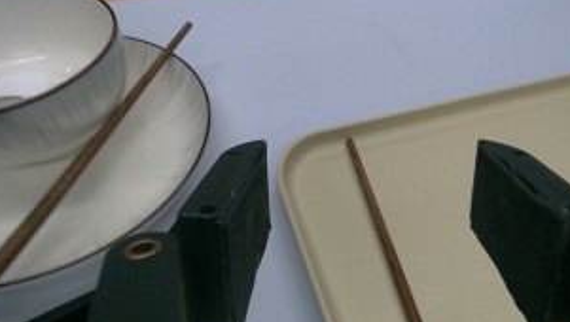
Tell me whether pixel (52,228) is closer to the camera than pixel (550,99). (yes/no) yes
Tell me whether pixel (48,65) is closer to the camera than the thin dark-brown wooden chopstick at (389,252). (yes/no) no
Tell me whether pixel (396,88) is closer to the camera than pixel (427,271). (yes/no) no
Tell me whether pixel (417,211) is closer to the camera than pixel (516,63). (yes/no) yes
